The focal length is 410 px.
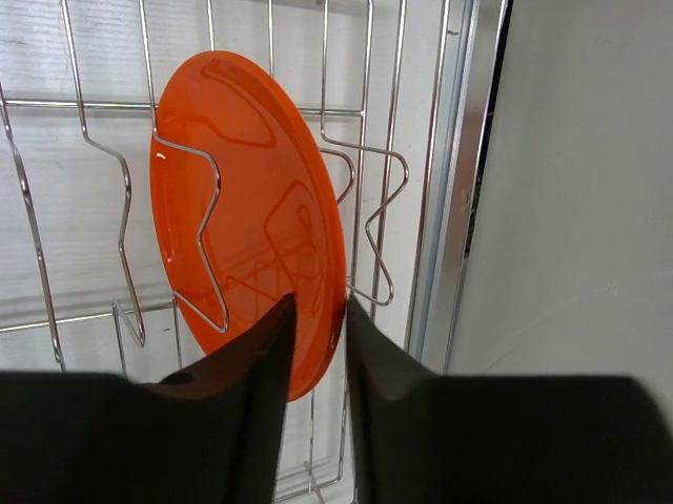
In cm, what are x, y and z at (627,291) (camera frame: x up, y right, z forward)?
(-2.3, 20.0, 28.1)

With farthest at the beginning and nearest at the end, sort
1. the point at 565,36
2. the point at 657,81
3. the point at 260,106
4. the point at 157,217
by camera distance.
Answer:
1. the point at 565,36
2. the point at 657,81
3. the point at 157,217
4. the point at 260,106

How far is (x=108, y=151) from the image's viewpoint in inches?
8.57

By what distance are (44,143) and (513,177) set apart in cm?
34.6

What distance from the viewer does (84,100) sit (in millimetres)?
207

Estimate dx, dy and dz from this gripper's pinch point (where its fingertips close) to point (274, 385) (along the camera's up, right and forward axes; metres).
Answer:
(-0.017, -0.010, -0.041)

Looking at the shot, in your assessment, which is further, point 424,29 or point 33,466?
point 424,29

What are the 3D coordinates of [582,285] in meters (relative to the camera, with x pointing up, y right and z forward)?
(-0.021, 0.187, 0.312)

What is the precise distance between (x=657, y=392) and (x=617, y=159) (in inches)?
6.25

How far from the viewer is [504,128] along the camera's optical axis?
14.41 inches

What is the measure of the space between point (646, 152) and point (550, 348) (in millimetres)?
166

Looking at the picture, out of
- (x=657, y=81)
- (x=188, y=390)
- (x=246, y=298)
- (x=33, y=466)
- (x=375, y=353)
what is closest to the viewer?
(x=33, y=466)

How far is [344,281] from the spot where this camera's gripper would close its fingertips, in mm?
21

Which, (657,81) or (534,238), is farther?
(534,238)

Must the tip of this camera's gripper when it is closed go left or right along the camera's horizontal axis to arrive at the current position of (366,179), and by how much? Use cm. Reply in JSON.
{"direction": "right", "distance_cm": 2.7}

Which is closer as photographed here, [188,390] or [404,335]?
[188,390]

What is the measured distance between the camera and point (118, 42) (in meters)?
0.204

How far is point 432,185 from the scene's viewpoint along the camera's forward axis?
0.322 metres

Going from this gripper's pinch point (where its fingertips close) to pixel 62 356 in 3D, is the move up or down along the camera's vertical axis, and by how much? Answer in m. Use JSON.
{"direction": "down", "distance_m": 0.043}

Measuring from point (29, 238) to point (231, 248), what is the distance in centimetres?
11.8

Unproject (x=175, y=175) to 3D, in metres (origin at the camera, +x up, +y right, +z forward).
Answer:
(0.043, -0.084, 0.212)

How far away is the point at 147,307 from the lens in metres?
0.259

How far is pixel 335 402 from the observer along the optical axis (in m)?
0.356

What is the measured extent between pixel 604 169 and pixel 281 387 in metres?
0.284

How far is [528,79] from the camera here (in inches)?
13.39

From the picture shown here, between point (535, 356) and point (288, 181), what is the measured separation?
0.993ft

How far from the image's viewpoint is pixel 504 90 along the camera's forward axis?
1.178 feet
